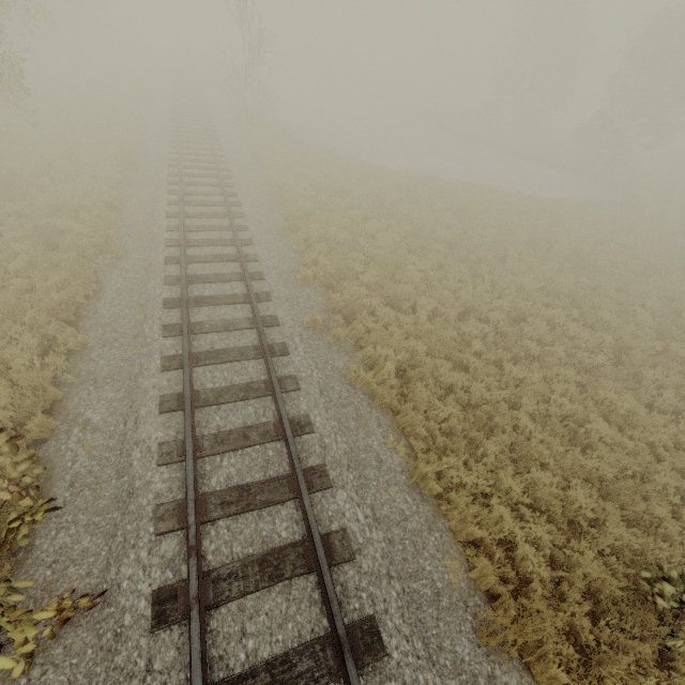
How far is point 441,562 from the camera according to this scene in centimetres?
495

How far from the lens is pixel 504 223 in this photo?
1702 cm

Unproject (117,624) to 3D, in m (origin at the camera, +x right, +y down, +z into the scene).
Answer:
(-2.57, 3.22, 3.91)

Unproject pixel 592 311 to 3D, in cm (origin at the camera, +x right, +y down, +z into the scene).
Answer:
(812, -99, 1112)

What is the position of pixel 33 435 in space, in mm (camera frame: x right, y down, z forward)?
(-5001, 1499, 5547)

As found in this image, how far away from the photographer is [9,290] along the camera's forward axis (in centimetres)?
823

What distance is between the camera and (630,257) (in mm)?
15844

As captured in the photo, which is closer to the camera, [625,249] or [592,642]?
[592,642]

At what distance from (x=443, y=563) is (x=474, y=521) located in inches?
39.0

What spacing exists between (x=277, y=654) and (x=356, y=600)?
1.06m

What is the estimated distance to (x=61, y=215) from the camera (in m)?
11.2

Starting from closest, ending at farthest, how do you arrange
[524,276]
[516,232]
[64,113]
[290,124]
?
[524,276] < [516,232] < [64,113] < [290,124]

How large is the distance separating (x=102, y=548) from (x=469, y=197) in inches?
798

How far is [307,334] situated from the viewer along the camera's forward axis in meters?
8.23

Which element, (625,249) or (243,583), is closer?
(243,583)

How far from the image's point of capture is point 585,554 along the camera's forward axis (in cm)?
534

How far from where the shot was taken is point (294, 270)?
1030cm

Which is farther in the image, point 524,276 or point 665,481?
point 524,276

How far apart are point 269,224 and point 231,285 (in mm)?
4364

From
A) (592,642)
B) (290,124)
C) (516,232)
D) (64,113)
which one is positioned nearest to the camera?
(592,642)

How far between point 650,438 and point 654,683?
15.3 ft
